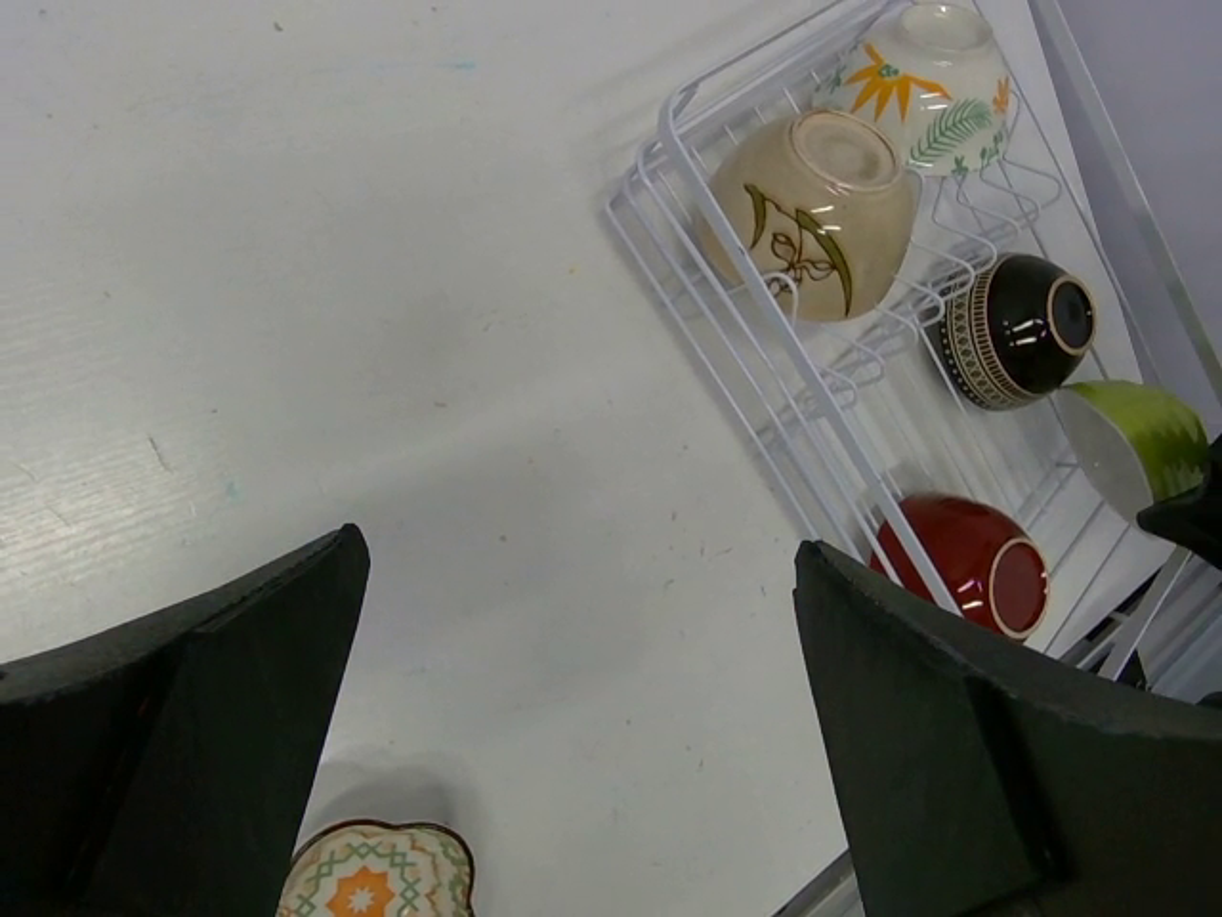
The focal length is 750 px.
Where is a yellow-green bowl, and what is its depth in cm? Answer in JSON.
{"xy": [1138, 440], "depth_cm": 44.1}
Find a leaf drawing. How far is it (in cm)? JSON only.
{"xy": [969, 115], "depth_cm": 41.8}
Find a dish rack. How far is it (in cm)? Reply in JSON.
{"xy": [875, 383], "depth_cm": 51.3}
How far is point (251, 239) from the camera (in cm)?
34.4
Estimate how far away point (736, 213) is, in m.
0.376
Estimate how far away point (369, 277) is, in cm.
36.7
